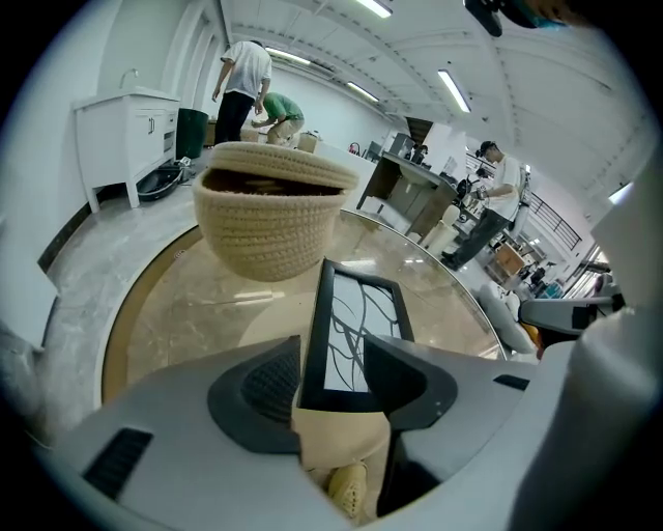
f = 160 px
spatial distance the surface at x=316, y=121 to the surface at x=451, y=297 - 6.32 meters.
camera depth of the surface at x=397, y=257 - 0.39 meters.
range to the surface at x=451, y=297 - 0.35 meters.
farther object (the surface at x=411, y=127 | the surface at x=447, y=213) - The surface at x=411, y=127.
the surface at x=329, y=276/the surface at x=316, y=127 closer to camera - The surface at x=329, y=276.
